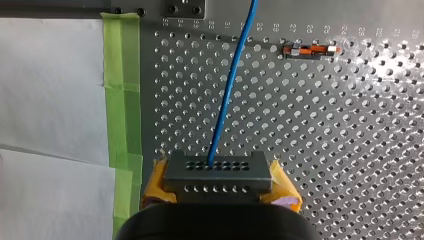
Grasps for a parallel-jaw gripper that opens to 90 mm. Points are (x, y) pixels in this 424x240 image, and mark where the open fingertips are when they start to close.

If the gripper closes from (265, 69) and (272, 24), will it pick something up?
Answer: No

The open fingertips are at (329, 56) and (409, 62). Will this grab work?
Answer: No

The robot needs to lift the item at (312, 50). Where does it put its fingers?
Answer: [[304, 68], [308, 29]]

